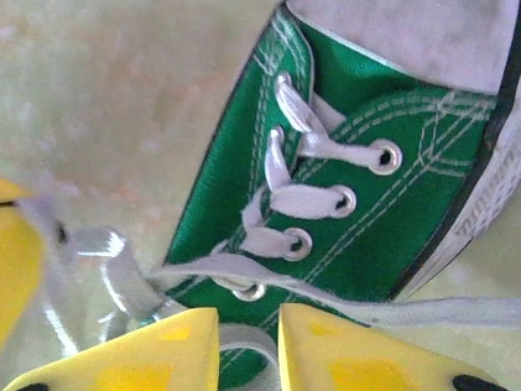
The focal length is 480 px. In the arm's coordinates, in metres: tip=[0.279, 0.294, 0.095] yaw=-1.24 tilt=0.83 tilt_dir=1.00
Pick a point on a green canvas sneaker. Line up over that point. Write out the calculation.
Green canvas sneaker: at (380, 130)
Spot straight below the gripper: (347, 297)
Gap right in the image ≈ 0.015 m
Gap up in the image ≈ 0.044 m
Image right, in the arm's axes = (cos(yaw), sin(yaw)) = (cos(-1.24), sin(-1.24)) = (0.325, -0.946)
Image up, in the arm's axes = (-sin(yaw), cos(yaw)) = (0.946, 0.325)
Move = gap right * image right + gap up * image up = 0.015 * (0.325, -0.946) + 0.044 * (0.946, 0.325) = (0.046, 0.000) m
Target = tip + move = (0.279, 0.294) + (0.046, 0.000) = (0.325, 0.294) m
Distance to move = sqrt(0.046^2 + 0.000^2) = 0.046 m
Lined up to begin with (within 0.02 m)? 0.046 >= 0.02, so no
